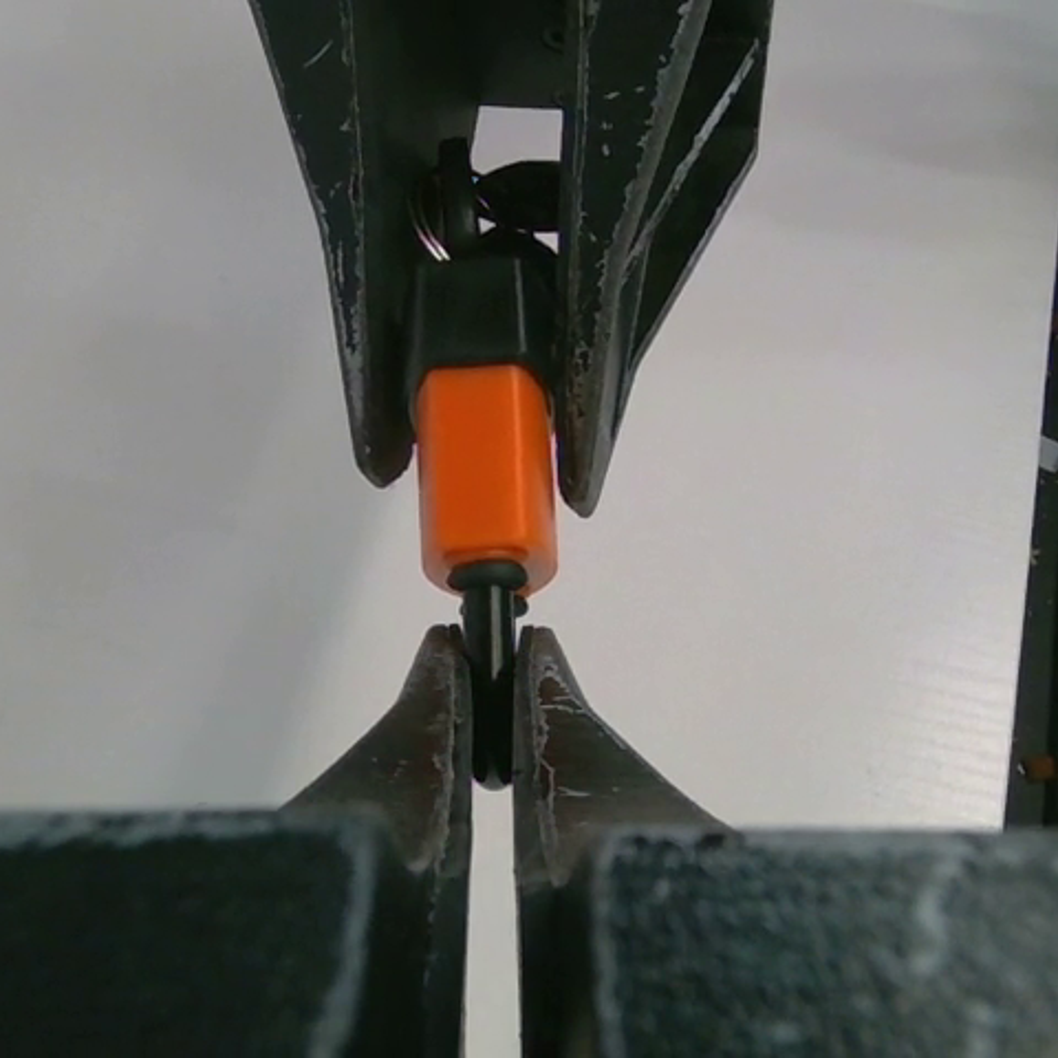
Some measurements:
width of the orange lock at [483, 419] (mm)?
18 millimetres.

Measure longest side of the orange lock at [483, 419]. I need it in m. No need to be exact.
0.03 metres.

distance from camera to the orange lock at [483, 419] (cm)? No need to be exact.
13 centimetres.

